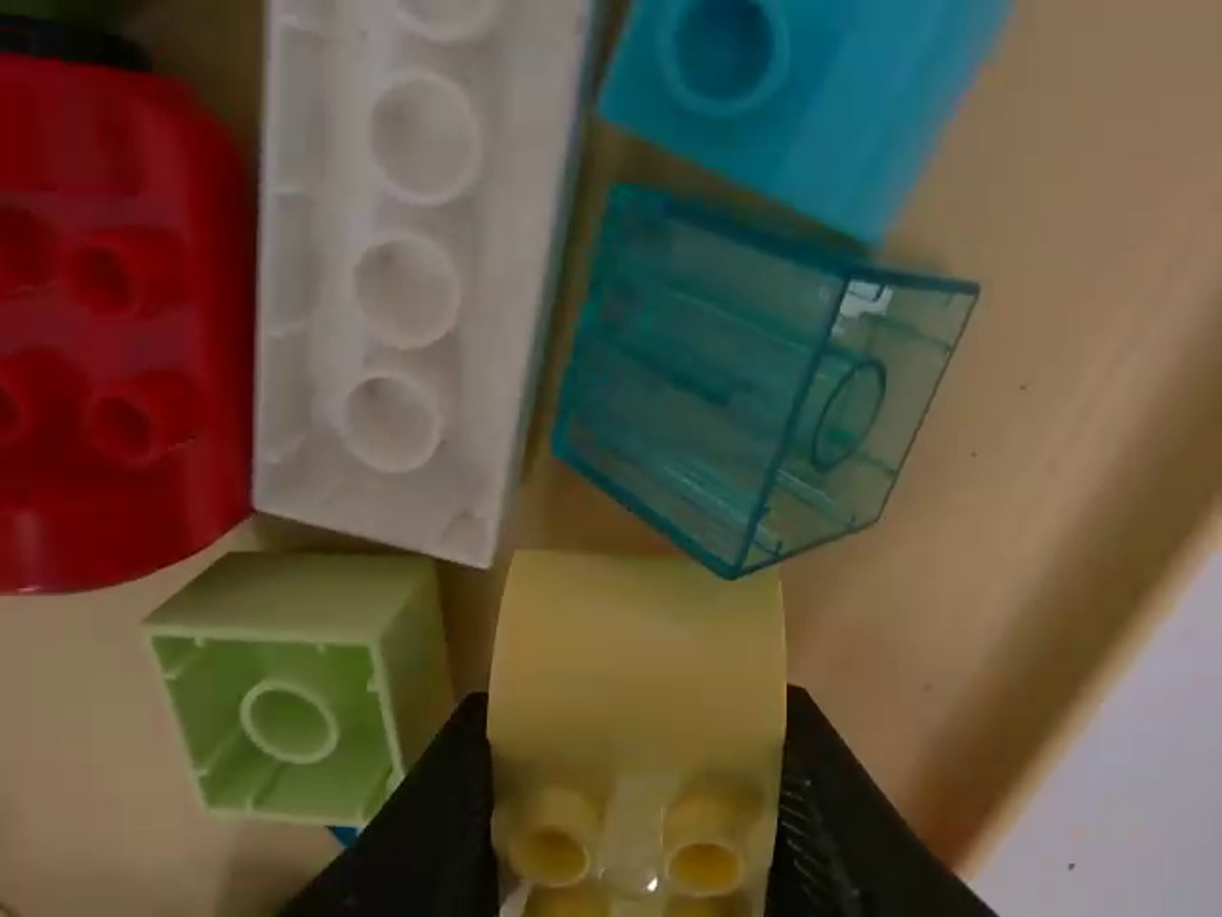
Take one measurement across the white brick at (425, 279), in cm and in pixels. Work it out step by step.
Actual size ≈ 3.4 cm
Edges: (261, 274), (551, 284)
Size in pixels = sqrt((551 - 261)^2 + (284 - 274)^2) = 290 px
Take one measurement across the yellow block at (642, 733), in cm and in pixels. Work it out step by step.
Actual size ≈ 3.2 cm
Edges: (487, 733), (783, 733)
Size in pixels = 783 - 487 = 296 px
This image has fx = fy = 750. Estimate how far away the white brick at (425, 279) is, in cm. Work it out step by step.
Distance = focal length * actual size / size in pixels = 750 * 3.4 / 290 = 8.8 cm
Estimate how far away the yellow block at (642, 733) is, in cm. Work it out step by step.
Distance = focal length * actual size / size in pixels = 750 * 3.2 / 296 = 8.1 cm
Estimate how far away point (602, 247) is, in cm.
8.2
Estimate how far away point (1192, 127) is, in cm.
7.9
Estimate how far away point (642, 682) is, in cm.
7.8
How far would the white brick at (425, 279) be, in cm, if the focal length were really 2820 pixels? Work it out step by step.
Distance = focal length * actual size / size in pixels = 2820 * 3.4 / 290 = 33.1 cm
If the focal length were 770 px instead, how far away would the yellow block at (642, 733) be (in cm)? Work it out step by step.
Distance = focal length * actual size / size in pixels = 770 * 3.2 / 296 = 8.3 cm
